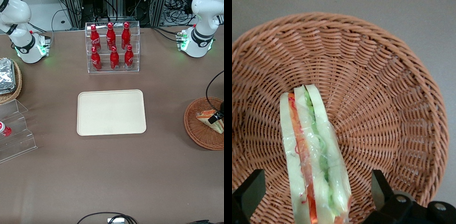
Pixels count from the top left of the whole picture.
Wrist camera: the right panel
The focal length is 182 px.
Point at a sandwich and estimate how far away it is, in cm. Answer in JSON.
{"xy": [315, 163], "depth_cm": 15.8}
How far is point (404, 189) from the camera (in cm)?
23.1
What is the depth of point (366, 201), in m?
0.26
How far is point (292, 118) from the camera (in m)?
0.19
